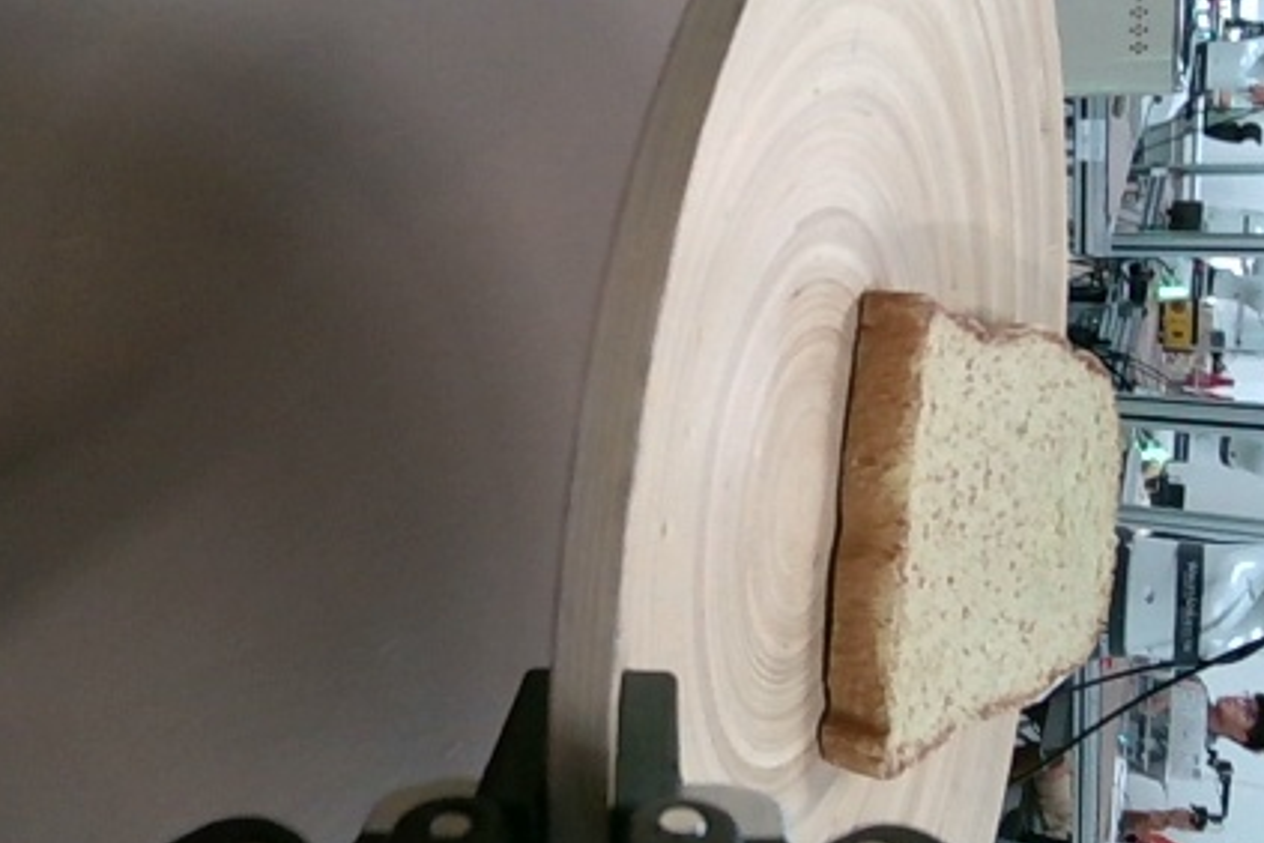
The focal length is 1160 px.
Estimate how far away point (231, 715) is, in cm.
28.1
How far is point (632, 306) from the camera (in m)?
0.133
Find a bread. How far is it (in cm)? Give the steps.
Location: (972, 527)
Endpoints: (952, 736), (998, 323)
Size in the image = √((998 - 952)² + (736 - 323)²) = 416 px
Actual size ≈ 10.8 cm
Distance = focal length × actual size / size in the image = 1160 × 10.8 / 416 = 30.1 cm
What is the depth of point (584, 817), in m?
0.129
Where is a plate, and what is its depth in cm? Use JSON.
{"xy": [778, 306], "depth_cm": 23.6}
